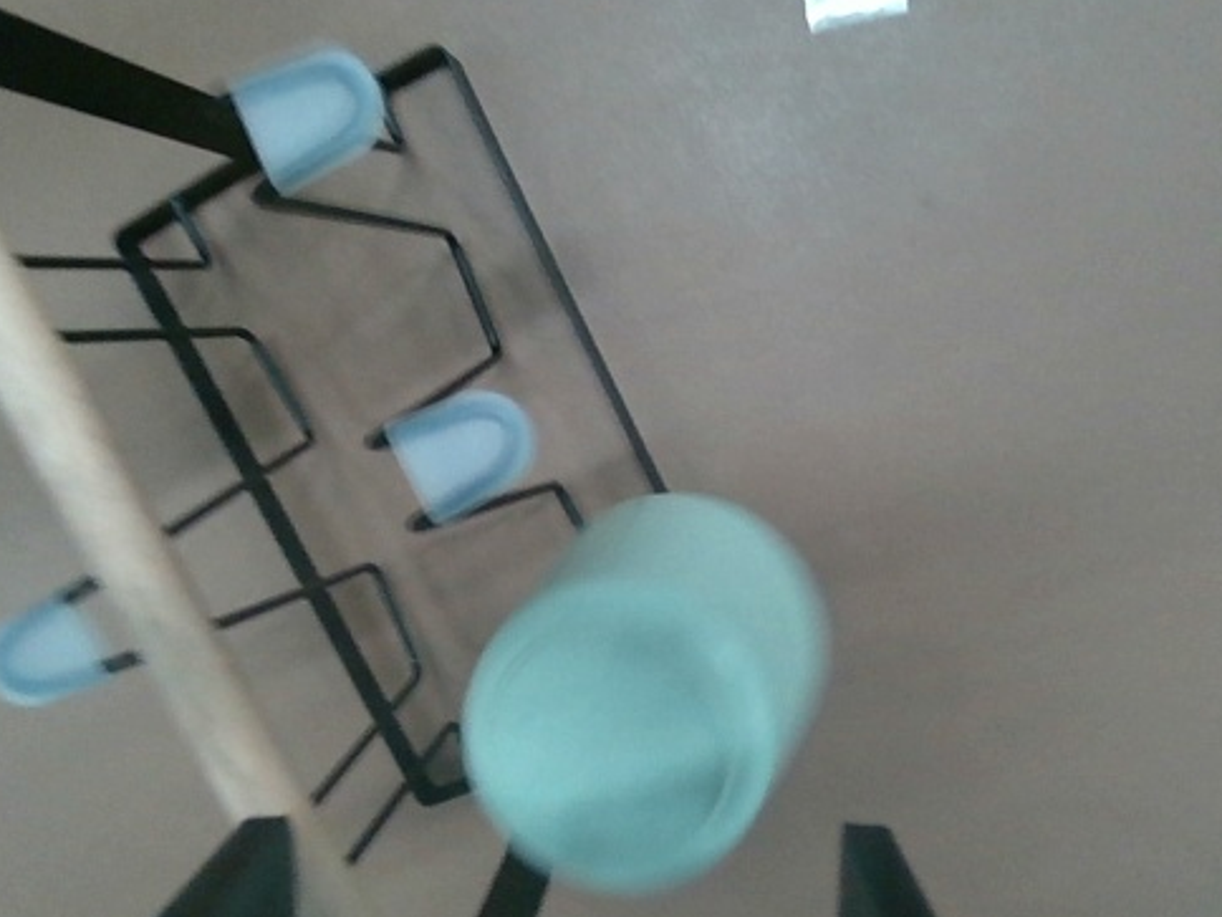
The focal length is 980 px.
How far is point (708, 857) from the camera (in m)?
0.183
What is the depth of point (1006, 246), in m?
0.305
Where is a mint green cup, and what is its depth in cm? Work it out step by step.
Location: (640, 693)
Opposite edges: (533, 596), (769, 798)
Apparent span = √((769 − 533)² + (798 − 596)²) = 311 px
Actual span ≈ 5.9 cm
Depth = focal length × actual span ÷ apparent span = 980 × 5.9 ÷ 311 = 18.6 cm
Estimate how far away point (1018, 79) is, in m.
0.296
